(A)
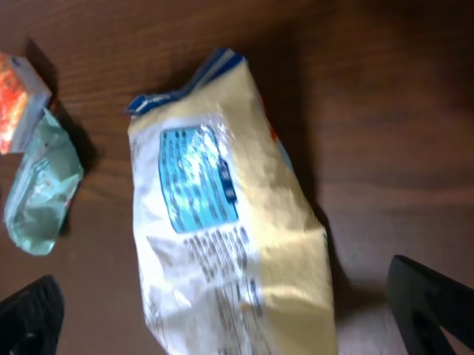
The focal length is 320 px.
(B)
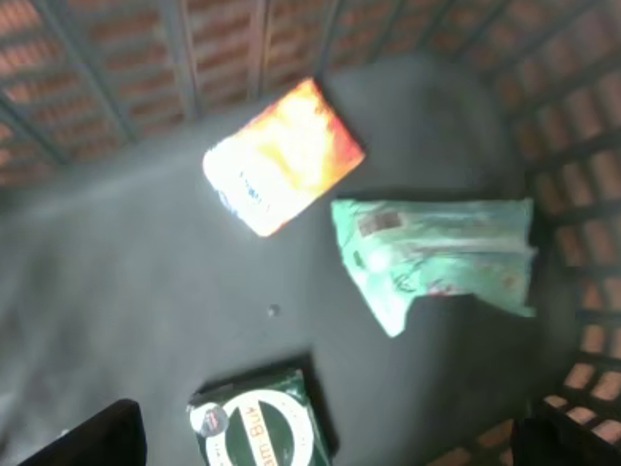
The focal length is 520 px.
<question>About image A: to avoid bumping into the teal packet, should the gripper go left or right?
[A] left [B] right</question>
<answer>[B] right</answer>
